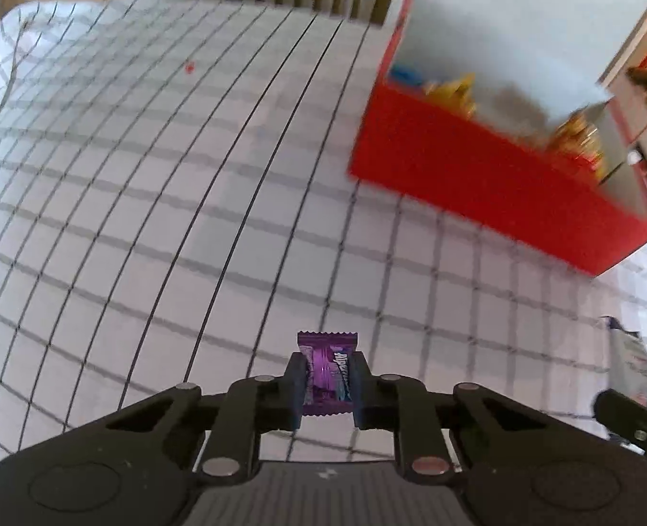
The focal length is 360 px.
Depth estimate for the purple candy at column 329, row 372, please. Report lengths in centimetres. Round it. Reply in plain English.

Looks like 14 cm.

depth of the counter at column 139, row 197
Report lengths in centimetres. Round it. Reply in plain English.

Roughly 27 cm from the viewpoint.

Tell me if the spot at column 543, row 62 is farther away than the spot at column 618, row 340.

yes

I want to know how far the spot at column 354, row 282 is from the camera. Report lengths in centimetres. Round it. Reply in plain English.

I'd estimate 26 cm.

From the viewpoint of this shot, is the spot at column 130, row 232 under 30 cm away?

yes

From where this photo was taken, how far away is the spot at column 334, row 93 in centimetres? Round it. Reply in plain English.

35 cm or so.

